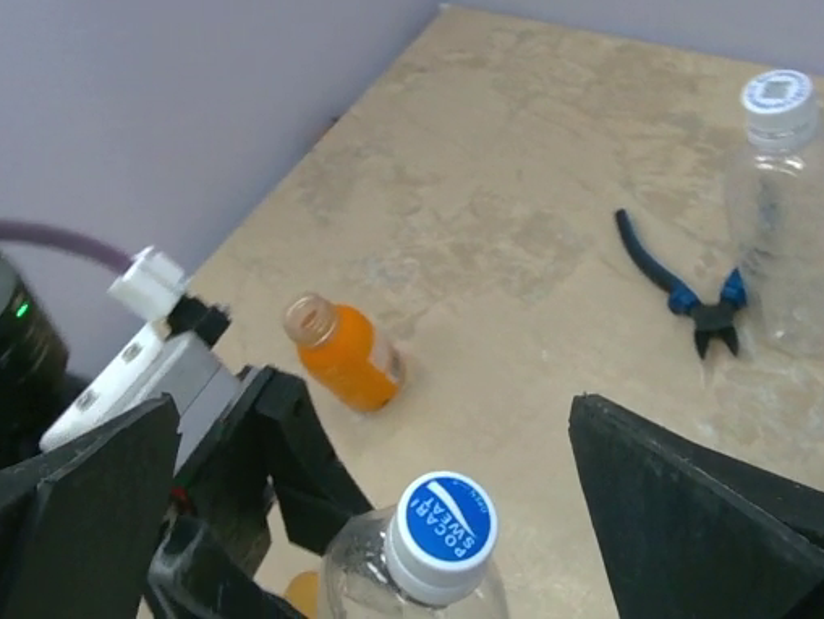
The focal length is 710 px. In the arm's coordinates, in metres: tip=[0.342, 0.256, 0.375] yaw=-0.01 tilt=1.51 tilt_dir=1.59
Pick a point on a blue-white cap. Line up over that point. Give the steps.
Blue-white cap: at (441, 537)
Going straight down, the gripper lands at: (499, 536)
Error right in the image ≈ -0.014 m
Error up in the image ≈ 0.001 m
Image right, in the arm's axes = (cos(yaw), sin(yaw)) = (cos(-0.01), sin(-0.01)) = (1.000, -0.010)
Image up, in the arm's axes = (-sin(yaw), cos(yaw)) = (0.010, 1.000)
Move = error right × image right + error up × image up = -0.014 × (1.000, -0.010) + 0.001 × (0.010, 1.000) = (-0.014, 0.001) m
New position = tip + move = (0.342, 0.256) + (-0.014, 0.001) = (0.328, 0.257) m
Length of the move = √((-0.014)² + 0.001²) = 0.014 m
Lined up before the move (within 0.02 m)? 0.014 < 0.02, so yes
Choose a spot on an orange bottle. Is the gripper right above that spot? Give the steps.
Orange bottle: at (350, 358)
Going straight down, the gripper lands at: (499, 536)
Error right in the image ≈ -0.162 m
Error up in the image ≈ 0.234 m
Image right, in the arm's axes = (cos(yaw), sin(yaw)) = (cos(-0.01), sin(-0.01)) = (1.000, -0.010)
Image up, in the arm's axes = (-sin(yaw), cos(yaw)) = (0.010, 1.000)
Move = error right × image right + error up × image up = -0.162 × (1.000, -0.010) + 0.234 × (0.010, 1.000) = (-0.160, 0.236) m
New position = tip + move = (0.342, 0.256) + (-0.160, 0.236) = (0.182, 0.492) m
Length of the move = √((-0.160)² + 0.236²) = 0.285 m
Lined up (within 0.02 m)? 0.285 ≥ 0.02, so no
